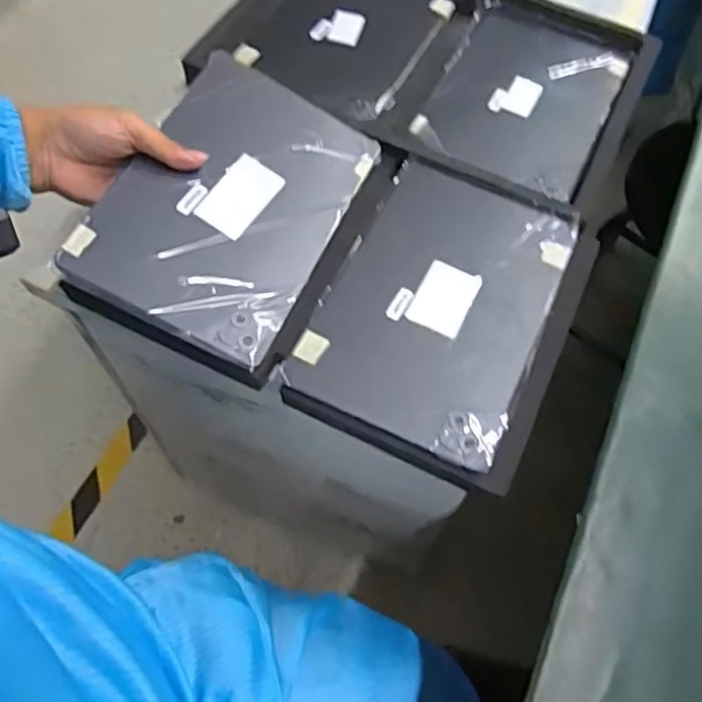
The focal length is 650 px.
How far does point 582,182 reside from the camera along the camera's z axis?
607 mm

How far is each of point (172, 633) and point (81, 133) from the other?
371 millimetres

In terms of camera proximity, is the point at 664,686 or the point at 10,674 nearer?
the point at 10,674

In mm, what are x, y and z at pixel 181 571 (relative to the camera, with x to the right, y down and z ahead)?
(-132, 172, 517)

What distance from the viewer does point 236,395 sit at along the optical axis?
64.3 cm

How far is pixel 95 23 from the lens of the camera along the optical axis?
1684 millimetres

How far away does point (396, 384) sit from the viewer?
19.51 inches

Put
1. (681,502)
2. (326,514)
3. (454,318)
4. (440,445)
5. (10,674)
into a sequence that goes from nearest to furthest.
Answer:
(10,674)
(681,502)
(440,445)
(454,318)
(326,514)

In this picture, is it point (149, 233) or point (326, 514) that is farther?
point (326, 514)

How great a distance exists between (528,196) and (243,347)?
0.958 ft

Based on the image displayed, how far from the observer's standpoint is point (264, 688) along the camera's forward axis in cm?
45.4

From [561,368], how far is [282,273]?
2.332 ft

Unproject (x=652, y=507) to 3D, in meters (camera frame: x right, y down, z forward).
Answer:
(0.173, 0.090, 0.364)

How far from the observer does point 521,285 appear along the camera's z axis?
538 millimetres

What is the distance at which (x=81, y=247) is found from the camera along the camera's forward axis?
485 mm

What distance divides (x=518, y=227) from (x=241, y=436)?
38.1 cm

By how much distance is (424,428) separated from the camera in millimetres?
479

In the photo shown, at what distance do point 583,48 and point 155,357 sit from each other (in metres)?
0.56

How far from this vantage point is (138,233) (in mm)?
501

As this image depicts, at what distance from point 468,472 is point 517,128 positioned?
0.37 m

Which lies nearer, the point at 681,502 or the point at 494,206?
the point at 681,502

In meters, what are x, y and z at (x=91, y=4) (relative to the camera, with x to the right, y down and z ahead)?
(-0.660, -0.882, 1.674)

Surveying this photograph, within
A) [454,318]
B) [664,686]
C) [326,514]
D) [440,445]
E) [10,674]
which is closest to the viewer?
[10,674]
